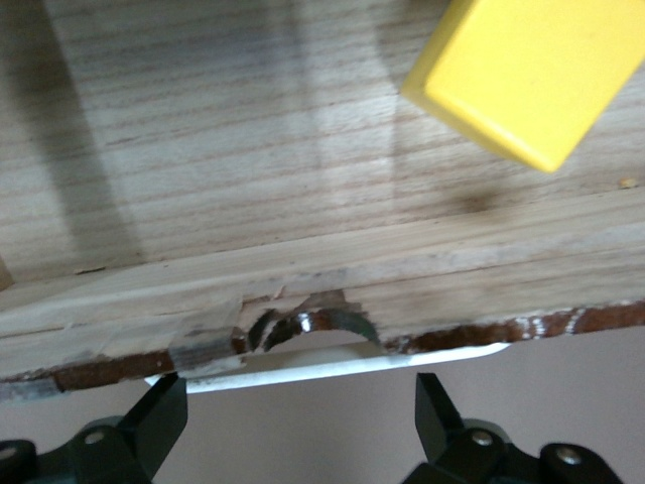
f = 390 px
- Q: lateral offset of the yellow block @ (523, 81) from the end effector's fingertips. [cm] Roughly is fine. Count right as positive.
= 7
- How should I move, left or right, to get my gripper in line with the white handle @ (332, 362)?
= right
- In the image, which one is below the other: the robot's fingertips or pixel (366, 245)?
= the robot's fingertips
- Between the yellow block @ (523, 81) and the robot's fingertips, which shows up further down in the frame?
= the robot's fingertips
